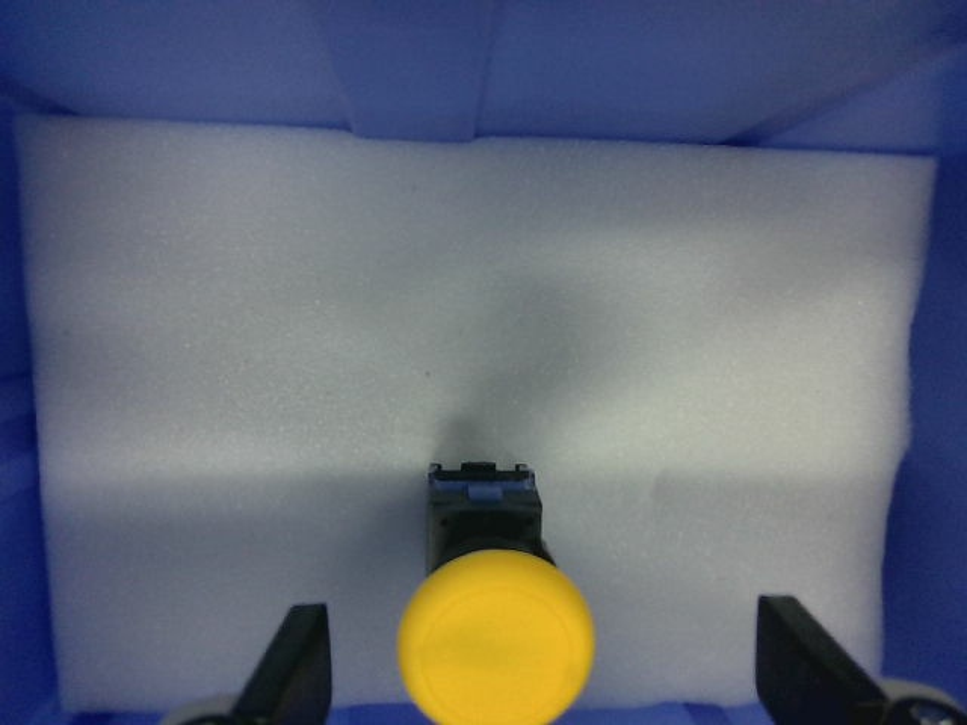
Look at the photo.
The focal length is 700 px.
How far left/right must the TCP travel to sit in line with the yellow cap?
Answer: 1.0 cm left
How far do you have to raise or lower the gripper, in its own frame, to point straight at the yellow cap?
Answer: 0.3 cm down
